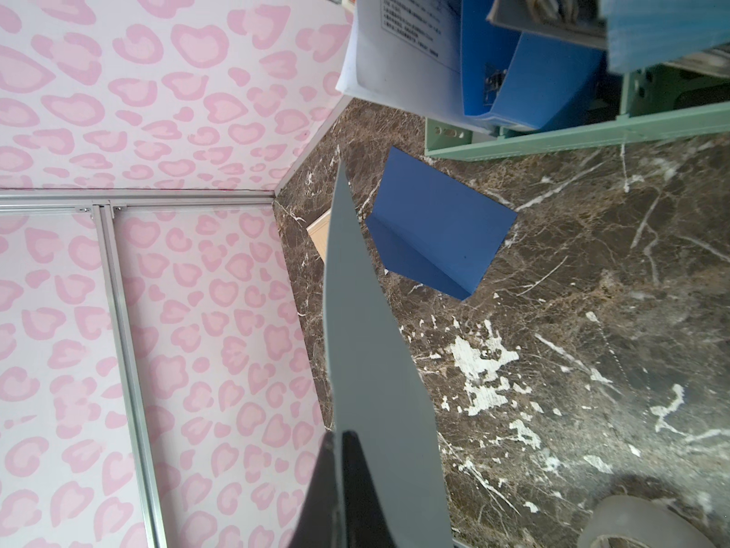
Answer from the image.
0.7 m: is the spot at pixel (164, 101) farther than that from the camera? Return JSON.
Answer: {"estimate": false}
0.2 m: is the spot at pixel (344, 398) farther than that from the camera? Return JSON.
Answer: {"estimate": false}
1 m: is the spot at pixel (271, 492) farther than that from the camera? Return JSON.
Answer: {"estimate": false}
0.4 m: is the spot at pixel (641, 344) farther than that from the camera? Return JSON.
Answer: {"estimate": false}
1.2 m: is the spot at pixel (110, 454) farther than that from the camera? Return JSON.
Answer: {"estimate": false}
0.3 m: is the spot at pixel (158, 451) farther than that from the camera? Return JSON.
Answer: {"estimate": true}
